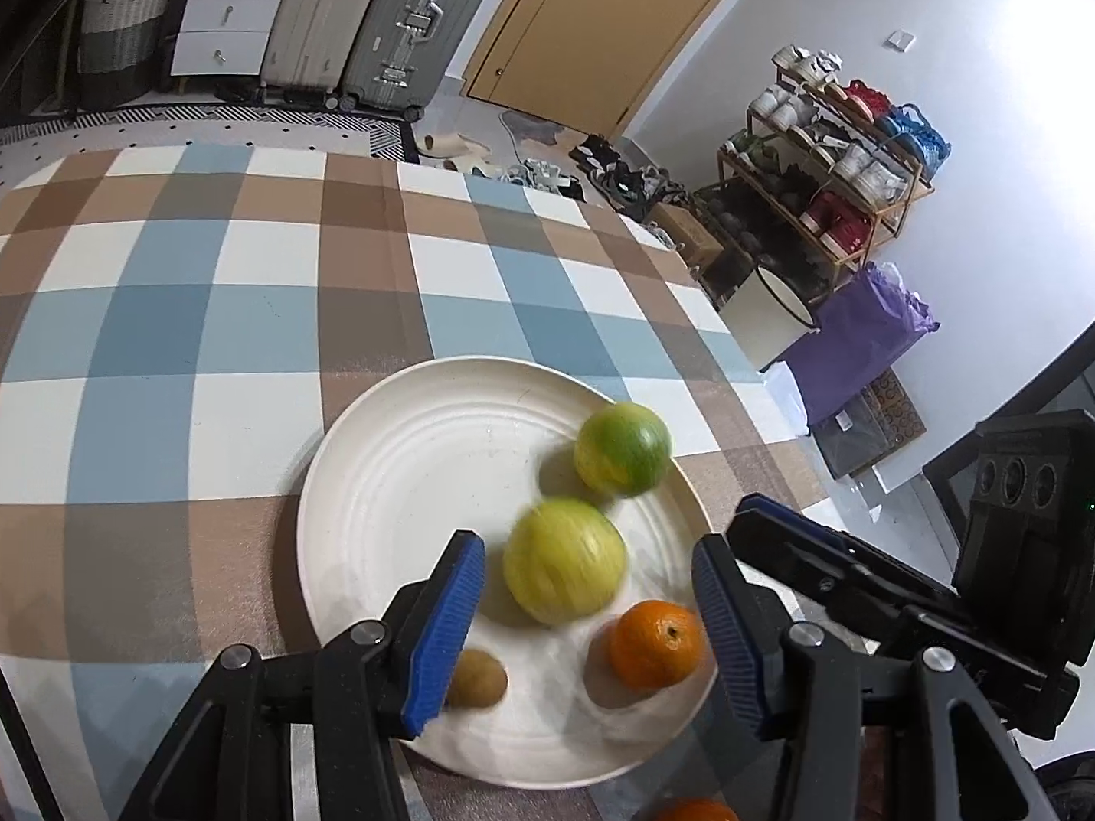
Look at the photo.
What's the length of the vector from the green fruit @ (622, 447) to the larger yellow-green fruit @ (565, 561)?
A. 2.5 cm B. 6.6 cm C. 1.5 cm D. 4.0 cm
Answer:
B
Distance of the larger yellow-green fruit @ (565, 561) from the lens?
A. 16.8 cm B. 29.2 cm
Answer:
A
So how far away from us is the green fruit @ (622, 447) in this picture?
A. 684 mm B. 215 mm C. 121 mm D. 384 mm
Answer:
B
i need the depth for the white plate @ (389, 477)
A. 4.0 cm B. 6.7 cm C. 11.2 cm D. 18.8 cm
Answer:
D
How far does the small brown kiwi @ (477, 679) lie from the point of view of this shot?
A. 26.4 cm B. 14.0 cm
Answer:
B
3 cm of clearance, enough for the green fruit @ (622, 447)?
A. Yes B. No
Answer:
B
